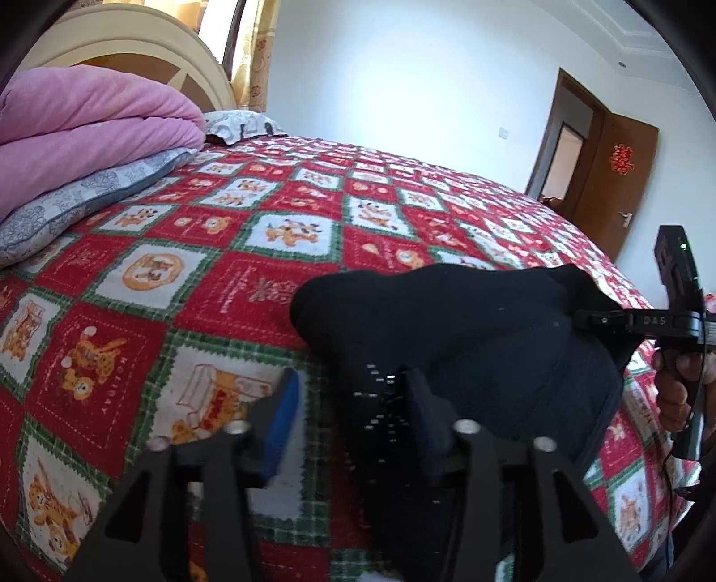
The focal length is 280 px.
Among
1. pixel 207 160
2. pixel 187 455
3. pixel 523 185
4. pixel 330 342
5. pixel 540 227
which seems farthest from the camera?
pixel 523 185

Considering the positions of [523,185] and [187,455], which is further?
[523,185]

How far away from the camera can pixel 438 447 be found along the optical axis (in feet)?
0.215

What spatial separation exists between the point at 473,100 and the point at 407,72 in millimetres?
608

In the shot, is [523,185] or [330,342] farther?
[523,185]

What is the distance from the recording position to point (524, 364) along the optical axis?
13.1 cm

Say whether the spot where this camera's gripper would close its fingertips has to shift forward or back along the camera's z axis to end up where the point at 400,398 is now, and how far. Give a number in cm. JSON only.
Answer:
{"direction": "back", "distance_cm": 2.9}

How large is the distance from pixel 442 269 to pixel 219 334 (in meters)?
0.143

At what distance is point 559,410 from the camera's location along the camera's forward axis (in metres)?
0.113

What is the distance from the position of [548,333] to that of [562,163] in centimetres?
500.9

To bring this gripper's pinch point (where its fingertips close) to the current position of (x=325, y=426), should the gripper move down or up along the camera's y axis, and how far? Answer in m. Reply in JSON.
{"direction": "down", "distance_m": 0.021}

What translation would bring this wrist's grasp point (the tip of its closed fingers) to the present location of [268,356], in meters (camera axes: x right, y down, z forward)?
(-0.043, -0.008, 0.008)

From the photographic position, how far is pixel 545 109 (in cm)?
154.9

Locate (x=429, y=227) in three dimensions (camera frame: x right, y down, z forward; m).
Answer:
(0.112, -0.109, 0.362)

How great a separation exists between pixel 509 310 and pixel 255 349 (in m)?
0.158

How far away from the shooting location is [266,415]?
80 mm

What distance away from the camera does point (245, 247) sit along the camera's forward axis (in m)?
0.217

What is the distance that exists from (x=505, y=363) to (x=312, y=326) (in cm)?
10.5

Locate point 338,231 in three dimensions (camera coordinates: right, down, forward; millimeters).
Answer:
(-11, -75, 268)

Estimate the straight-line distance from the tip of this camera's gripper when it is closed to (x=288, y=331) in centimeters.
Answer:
4.7

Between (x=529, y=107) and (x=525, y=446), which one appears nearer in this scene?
(x=525, y=446)

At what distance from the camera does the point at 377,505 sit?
8.1 centimetres

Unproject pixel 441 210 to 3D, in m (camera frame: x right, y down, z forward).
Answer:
(0.166, -0.173, 0.456)

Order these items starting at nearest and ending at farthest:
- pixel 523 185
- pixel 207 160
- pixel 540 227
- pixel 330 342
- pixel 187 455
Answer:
1. pixel 187 455
2. pixel 330 342
3. pixel 207 160
4. pixel 540 227
5. pixel 523 185

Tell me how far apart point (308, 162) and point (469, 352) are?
22.33 inches

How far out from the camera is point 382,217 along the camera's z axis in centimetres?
35.2

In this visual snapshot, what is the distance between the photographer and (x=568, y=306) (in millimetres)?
191
